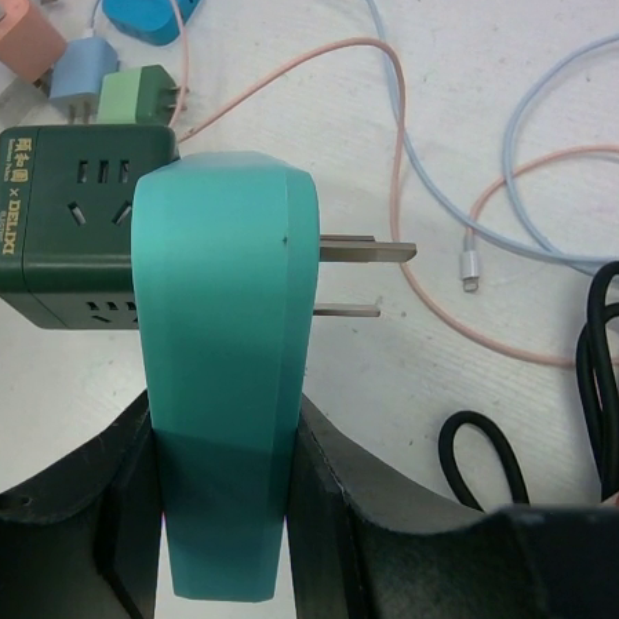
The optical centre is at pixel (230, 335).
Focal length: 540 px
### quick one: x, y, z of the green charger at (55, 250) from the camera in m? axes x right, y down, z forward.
[-0.050, -0.024, 0.154]

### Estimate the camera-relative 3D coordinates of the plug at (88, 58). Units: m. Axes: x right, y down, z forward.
[-0.097, -0.189, 0.367]

